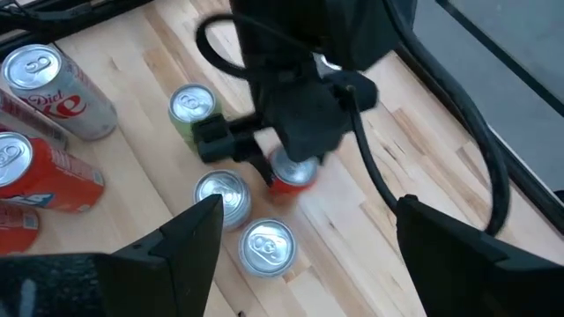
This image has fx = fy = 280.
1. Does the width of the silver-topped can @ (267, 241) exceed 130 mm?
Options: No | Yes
No
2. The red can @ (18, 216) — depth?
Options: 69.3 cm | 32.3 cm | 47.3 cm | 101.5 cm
32.3 cm
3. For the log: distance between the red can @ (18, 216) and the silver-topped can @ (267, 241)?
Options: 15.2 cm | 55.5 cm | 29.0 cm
29.0 cm
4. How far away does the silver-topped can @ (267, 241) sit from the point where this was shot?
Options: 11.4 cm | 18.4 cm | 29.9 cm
29.9 cm
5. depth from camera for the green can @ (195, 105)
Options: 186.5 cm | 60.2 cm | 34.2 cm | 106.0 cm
34.2 cm
